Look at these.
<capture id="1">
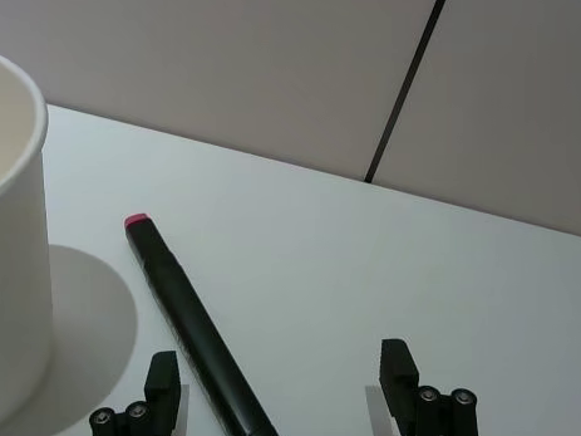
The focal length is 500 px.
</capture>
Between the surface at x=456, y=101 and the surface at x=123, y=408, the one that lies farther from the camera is the surface at x=456, y=101.
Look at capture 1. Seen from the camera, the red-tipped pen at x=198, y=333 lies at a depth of twenty centimetres.
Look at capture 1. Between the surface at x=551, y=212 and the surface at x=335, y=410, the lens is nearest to the surface at x=335, y=410.
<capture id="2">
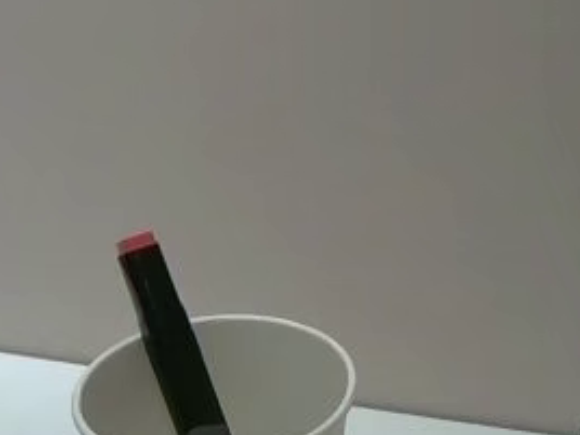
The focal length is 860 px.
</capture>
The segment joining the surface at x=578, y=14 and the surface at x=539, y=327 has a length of fifteen centimetres.
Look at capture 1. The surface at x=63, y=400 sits nineteen centimetres from the camera.
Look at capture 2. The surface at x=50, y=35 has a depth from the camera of forty-four centimetres.
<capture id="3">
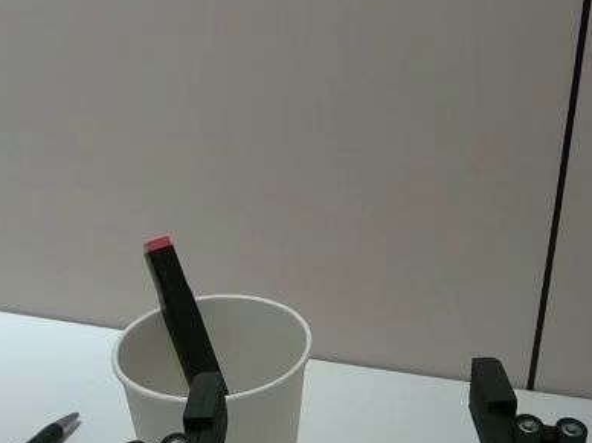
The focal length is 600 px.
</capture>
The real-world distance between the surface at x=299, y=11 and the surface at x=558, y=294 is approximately twenty-five centimetres.
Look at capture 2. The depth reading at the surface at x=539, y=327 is forty-one centimetres.
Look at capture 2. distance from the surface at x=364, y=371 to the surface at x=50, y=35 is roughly twenty-three centimetres
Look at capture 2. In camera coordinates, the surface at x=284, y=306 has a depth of forty-five centimetres.
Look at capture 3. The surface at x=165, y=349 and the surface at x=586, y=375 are twenty-eight centimetres apart.
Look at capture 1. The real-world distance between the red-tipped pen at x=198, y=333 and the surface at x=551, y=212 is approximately twenty-three centimetres.
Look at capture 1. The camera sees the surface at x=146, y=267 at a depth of twenty-two centimetres.
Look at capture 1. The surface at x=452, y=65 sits twenty-five centimetres from the camera.
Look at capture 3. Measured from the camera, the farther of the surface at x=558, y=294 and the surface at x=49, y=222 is the surface at x=49, y=222.
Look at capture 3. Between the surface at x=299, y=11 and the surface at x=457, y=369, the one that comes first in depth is the surface at x=299, y=11.
